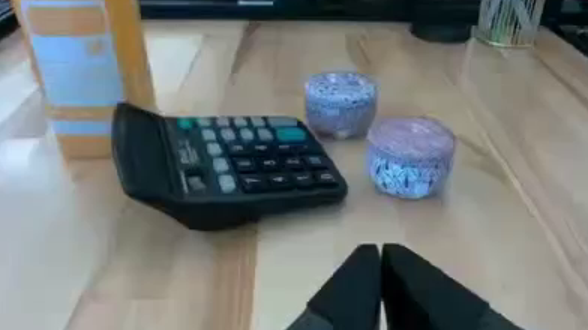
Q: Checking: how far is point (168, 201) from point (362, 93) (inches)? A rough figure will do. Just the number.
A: 7
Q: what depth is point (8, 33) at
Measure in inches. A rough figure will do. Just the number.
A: 26
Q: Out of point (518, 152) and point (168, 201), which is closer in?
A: point (168, 201)
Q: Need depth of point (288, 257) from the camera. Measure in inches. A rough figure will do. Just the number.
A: 12
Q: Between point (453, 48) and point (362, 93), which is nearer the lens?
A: point (362, 93)
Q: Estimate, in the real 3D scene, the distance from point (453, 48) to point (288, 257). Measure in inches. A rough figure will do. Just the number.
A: 16
